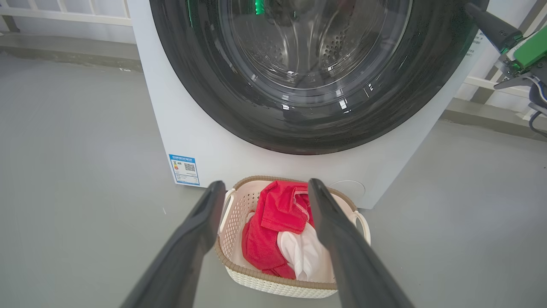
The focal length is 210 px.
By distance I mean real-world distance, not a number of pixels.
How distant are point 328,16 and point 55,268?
2.434 feet

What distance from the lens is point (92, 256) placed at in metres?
0.437

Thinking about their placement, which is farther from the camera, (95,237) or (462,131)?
(462,131)

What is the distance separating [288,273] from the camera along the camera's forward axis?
0.446 m

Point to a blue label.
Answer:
[184, 169]

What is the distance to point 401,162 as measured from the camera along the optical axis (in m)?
0.477

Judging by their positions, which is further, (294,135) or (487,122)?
(487,122)

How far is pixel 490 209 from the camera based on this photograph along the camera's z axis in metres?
0.845

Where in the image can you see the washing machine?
(205,145)

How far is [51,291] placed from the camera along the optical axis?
0.378 m

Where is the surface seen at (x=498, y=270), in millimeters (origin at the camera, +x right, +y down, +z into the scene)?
(735, 351, 631)

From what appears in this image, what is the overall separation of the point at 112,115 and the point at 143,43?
1.808 feet

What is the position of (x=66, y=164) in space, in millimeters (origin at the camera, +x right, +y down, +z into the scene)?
(-607, 3, 576)

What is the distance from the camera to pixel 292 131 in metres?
0.450

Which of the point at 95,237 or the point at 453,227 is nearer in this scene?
the point at 95,237

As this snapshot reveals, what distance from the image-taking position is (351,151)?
48.5 centimetres

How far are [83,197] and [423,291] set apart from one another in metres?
0.938

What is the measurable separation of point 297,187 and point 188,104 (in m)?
0.295

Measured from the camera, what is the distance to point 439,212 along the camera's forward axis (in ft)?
2.511

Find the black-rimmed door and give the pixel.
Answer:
(307, 76)
